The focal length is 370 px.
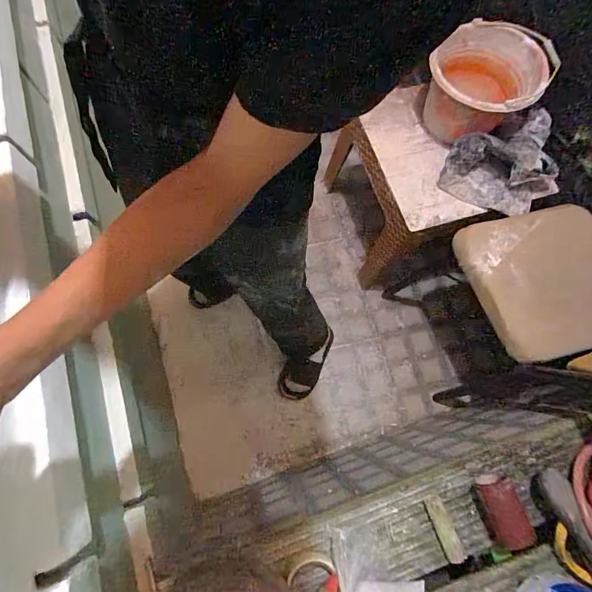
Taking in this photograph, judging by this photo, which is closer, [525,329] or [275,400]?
[525,329]

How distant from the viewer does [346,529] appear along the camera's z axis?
0.661m

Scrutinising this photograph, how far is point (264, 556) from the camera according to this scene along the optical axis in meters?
0.668

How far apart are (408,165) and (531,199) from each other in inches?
12.70

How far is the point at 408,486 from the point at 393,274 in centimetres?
70.4

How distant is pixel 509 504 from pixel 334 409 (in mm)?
602

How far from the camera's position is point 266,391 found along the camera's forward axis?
1.239 metres

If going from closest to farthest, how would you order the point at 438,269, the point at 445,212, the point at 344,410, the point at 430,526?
1. the point at 430,526
2. the point at 445,212
3. the point at 438,269
4. the point at 344,410

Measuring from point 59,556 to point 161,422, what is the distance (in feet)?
2.448

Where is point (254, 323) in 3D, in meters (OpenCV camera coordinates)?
(-0.151, 0.096, 1.298)

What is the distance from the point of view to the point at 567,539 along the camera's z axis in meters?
0.687

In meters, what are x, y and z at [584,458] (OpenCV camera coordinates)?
(0.538, 0.303, 0.748)

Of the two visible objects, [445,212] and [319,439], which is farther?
[319,439]

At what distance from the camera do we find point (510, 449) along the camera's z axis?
0.784m

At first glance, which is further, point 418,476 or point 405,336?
point 405,336

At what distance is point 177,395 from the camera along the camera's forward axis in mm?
1212

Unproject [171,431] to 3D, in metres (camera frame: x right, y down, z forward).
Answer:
(-0.395, 0.423, 1.164)

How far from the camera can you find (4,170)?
543mm

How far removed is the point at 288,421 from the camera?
4.078ft

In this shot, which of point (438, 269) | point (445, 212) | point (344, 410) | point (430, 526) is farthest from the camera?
point (344, 410)

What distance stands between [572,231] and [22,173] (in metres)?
1.230

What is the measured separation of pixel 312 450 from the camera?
3.959ft

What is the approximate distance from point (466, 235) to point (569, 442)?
0.490 meters
